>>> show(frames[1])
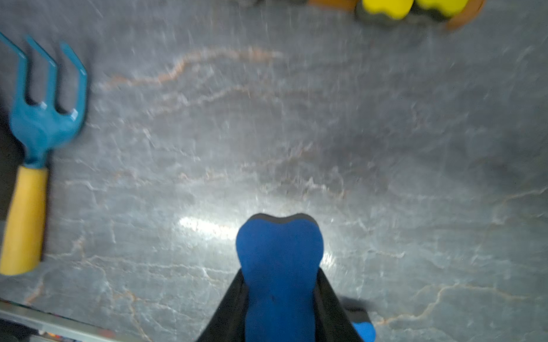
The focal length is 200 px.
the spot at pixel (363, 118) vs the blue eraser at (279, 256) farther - the spot at pixel (363, 118)
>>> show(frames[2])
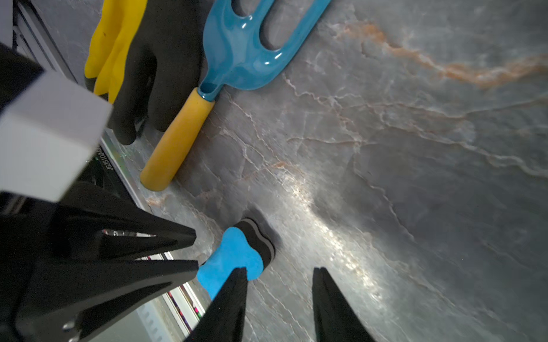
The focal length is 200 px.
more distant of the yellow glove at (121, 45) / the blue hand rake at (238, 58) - the yellow glove
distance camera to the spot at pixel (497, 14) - 0.081 m
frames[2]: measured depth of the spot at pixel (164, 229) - 0.148 m
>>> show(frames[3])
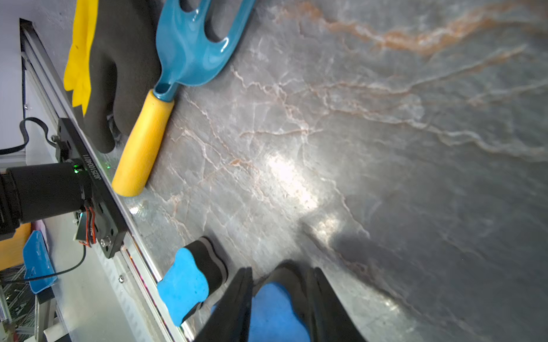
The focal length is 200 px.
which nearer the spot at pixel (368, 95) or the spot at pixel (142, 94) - the spot at pixel (368, 95)
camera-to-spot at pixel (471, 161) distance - 0.072 m
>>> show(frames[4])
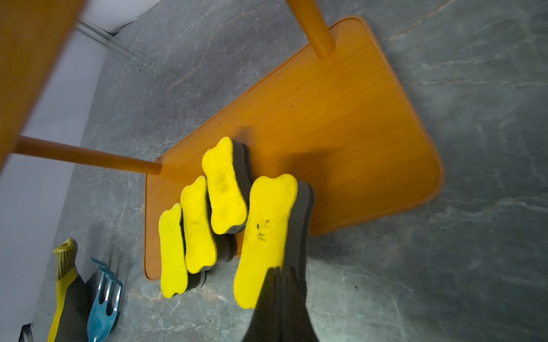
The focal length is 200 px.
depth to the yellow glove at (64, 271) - 0.299 m
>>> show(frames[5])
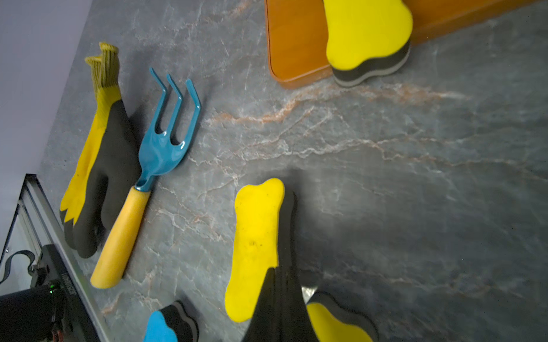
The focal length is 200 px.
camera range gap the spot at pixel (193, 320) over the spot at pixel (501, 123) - 0.073 m
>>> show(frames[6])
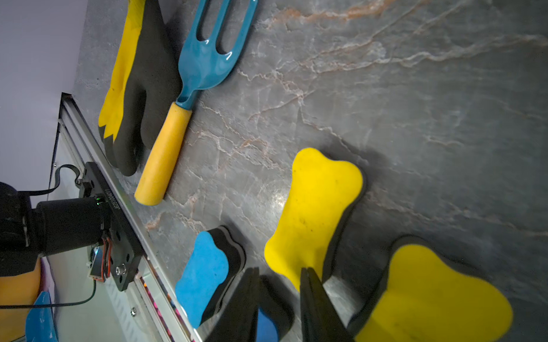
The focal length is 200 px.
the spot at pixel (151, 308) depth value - 0.233 m
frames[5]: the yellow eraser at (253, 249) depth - 0.107 m
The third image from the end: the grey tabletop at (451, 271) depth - 0.099 m
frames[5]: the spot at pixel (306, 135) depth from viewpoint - 0.137 m
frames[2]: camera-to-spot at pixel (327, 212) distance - 0.130 m
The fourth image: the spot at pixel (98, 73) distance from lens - 0.543 m
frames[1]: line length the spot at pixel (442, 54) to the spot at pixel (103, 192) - 0.348 m
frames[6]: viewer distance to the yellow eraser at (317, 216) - 0.099 m
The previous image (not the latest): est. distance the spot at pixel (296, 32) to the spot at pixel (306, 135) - 0.071 m
